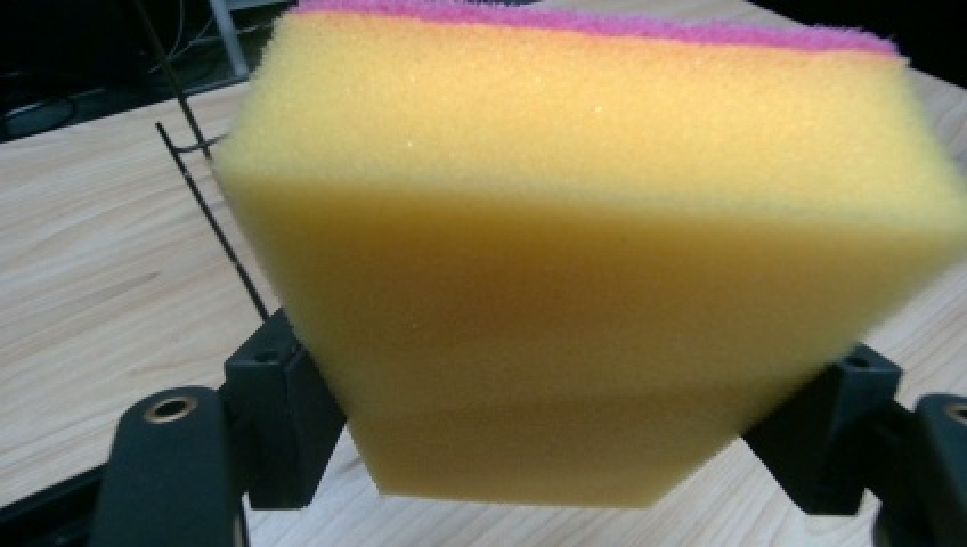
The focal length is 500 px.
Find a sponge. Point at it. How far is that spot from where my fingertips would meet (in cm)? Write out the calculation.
Where the fingertips would meet: pixel (525, 306), depth ≈ 11.4 cm
Sponge: pixel (582, 263), depth ≈ 4.3 cm
Forward = object depth − fingertip depth = 4.3 − 11.4 = -7.1 cm
Right of the fingertips ≈ -0.1 cm
Down from the fingertips ≈ -0.8 cm
Straight-line distance = √(forward² + right² + down²) = √((-7.1)² + (-0.1)² + (-0.8)²) = 7.1 cm
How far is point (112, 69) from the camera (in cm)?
134.6
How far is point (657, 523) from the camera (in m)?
0.197
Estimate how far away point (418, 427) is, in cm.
7.5
